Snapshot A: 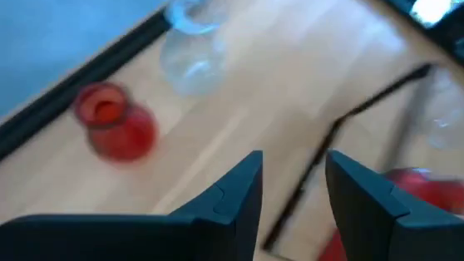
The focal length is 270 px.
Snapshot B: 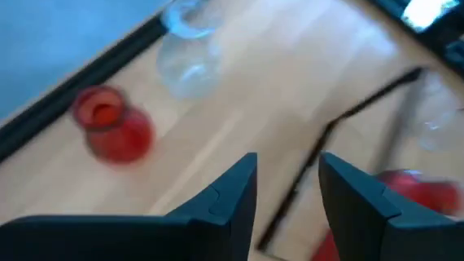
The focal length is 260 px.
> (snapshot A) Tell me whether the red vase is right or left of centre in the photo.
left
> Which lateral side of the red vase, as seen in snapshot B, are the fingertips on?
right
